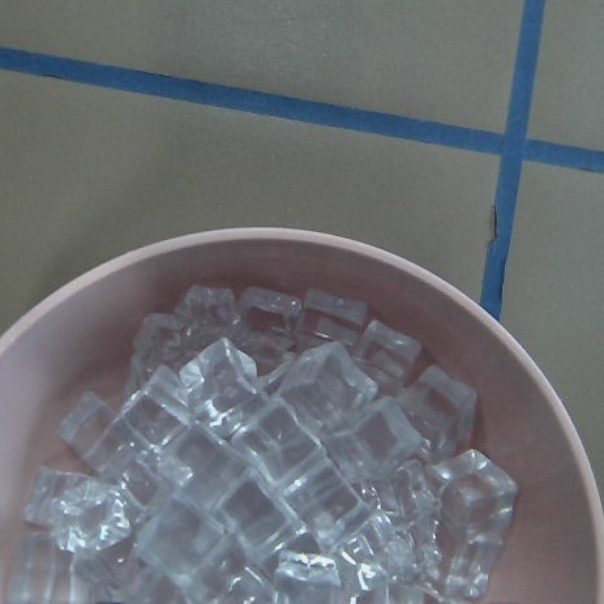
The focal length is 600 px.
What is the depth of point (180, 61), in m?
0.274
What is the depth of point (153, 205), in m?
0.271
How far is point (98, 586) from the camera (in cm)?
20.9
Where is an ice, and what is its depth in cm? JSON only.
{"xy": [438, 402], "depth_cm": 21.4}
